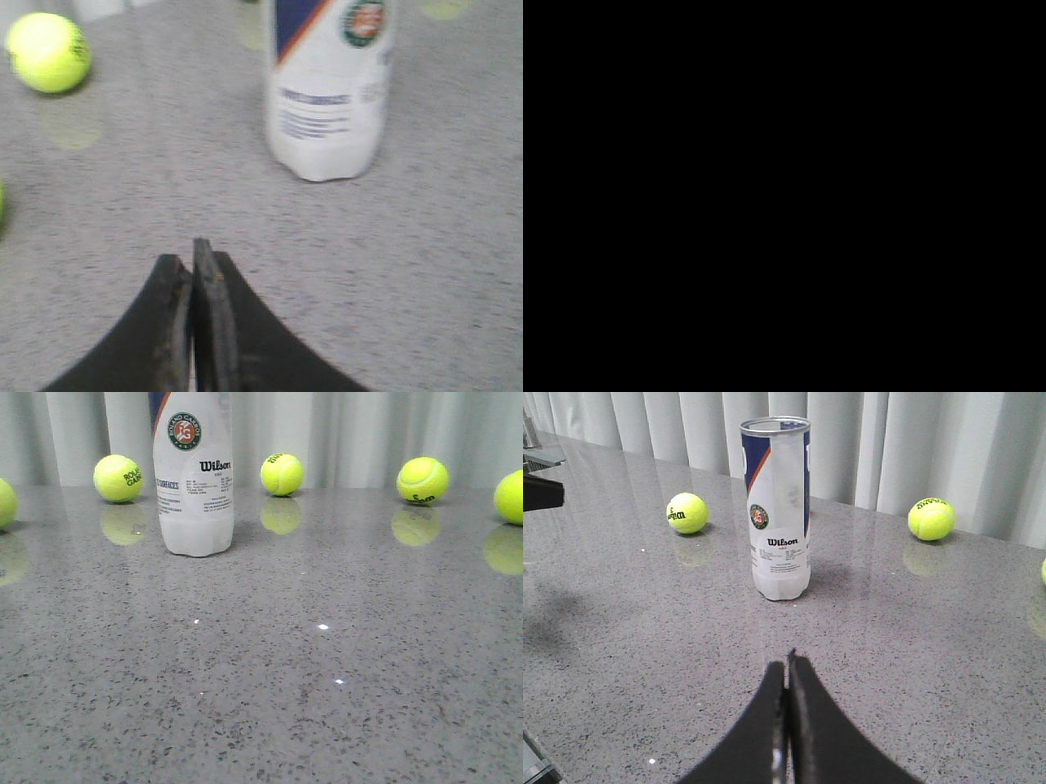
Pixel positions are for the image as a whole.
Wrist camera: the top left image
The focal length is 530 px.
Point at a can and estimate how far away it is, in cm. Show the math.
Position in the image: (330, 51)
Opposite edges: (268, 56), (391, 56)
Apparent size = 391 - 268 = 123 px
Real size ~ 6.7 cm
Distance = focal length * real size / apparent size = 530 * 6.7 / 123 = 28.9 cm
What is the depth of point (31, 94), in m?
0.489
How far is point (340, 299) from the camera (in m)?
0.279
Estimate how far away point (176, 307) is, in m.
0.092
